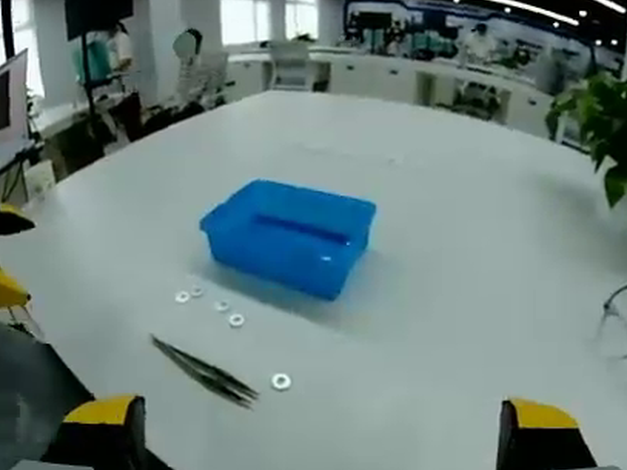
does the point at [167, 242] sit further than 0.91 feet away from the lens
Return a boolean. true
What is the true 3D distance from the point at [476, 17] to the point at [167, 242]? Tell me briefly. Roughly 19.3 feet.
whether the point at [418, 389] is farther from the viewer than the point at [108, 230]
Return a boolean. false
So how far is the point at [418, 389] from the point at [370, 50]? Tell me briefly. Just about 19.0 feet.
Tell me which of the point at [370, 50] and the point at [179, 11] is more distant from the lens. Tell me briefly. The point at [370, 50] is more distant.
